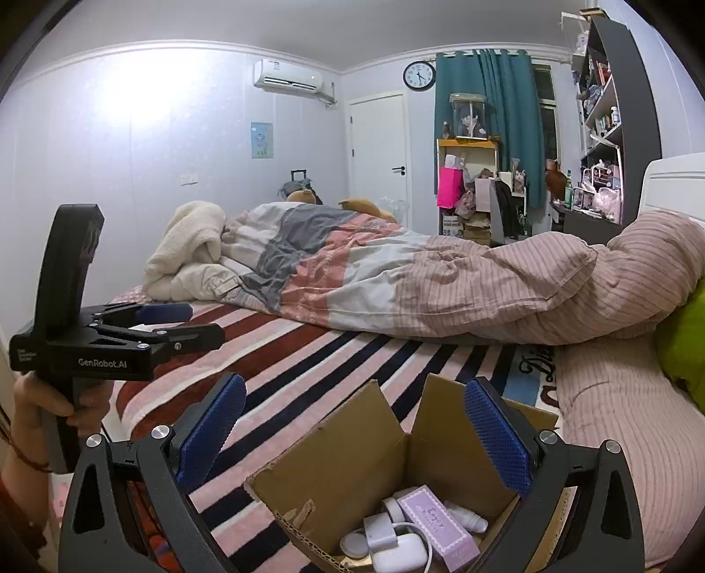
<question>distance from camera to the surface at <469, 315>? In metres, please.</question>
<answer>Approximately 0.458 metres</answer>
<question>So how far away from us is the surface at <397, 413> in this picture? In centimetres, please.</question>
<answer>Approximately 39.7 centimetres</answer>
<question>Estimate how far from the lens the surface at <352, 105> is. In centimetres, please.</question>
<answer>Approximately 295.7 centimetres</answer>
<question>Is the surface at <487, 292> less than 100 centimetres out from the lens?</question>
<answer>Yes</answer>
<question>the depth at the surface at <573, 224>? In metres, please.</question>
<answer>Approximately 0.943 metres</answer>
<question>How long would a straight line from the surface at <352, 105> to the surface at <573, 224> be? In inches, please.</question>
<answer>Approximately 125.6 inches</answer>
